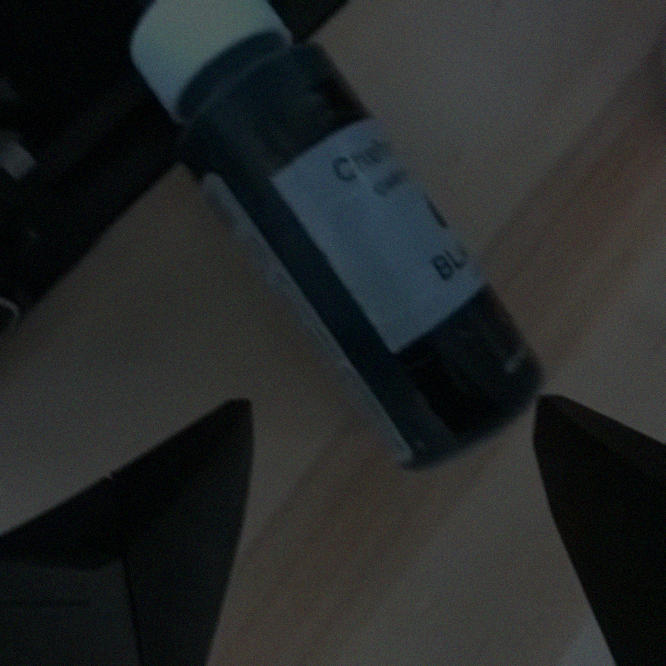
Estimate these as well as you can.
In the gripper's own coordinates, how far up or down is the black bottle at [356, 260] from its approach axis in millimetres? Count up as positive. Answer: 30
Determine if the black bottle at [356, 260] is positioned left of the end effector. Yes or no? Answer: yes
